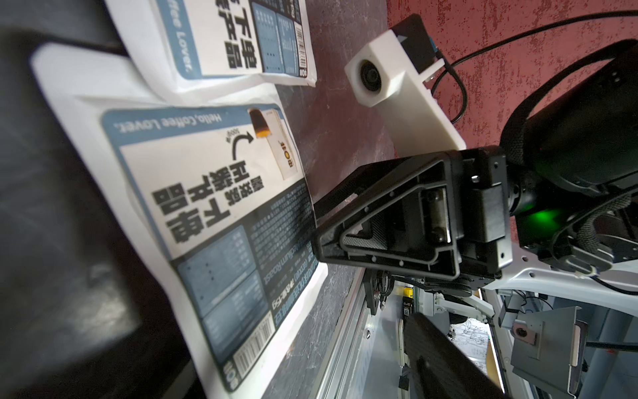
what's the real distance the surface at x=498, y=93 to the surface at x=574, y=178
A. 47 cm B. 32 cm C. 15 cm D. 22 cm
A
what's the real distance the surface at x=235, y=257 to the surface at x=446, y=96
A. 34 cm B. 19 cm C. 61 cm
C
what's the real distance the surface at x=563, y=125 to the surface at x=523, y=16
A. 98 cm B. 24 cm C. 48 cm D. 199 cm
C
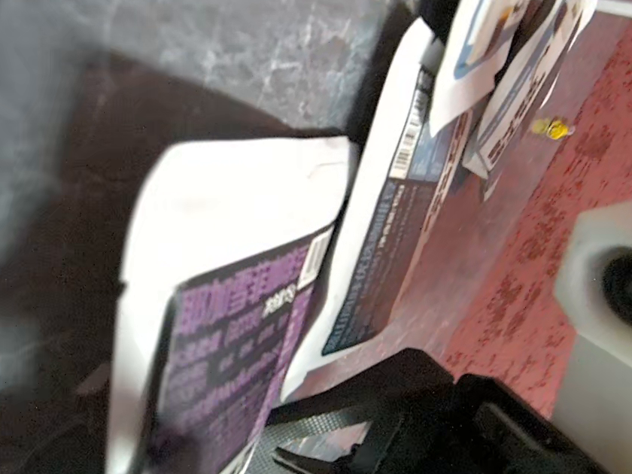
what's the real distance the surface at x=367, y=230 to the surface at x=24, y=238
A. 6 cm B. 21 cm C. 39 cm D. 11 cm
D
what's the real distance the surface at x=404, y=354 to the surface at x=328, y=145
A. 7 cm B. 20 cm C. 34 cm D. 11 cm
D
what's the real distance the surface at x=202, y=370 to the surface at x=44, y=21
A. 7 cm B. 29 cm C. 14 cm
A
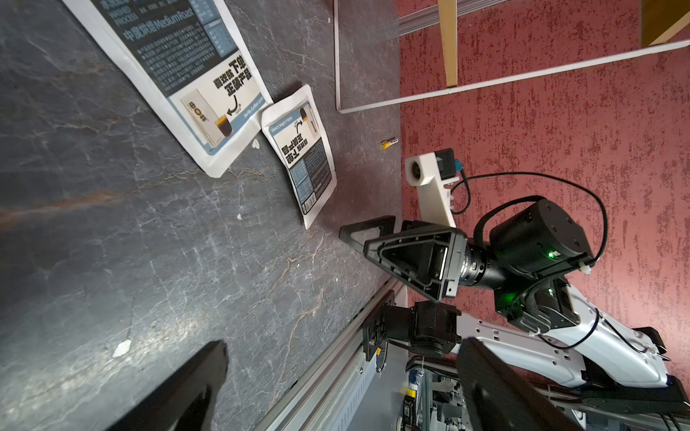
what's the real distance the surface at x=347, y=85 to the surface at x=403, y=52
A. 54 cm B. 88 cm
A
what's the real distance the surface at x=337, y=395 to the surface at x=445, y=337
A. 21 cm B. 42 cm C. 10 cm
A
what's the real distance the surface at x=236, y=334 to the surface at x=264, y=189
A. 37 cm B. 17 cm C. 25 cm D. 12 cm
D
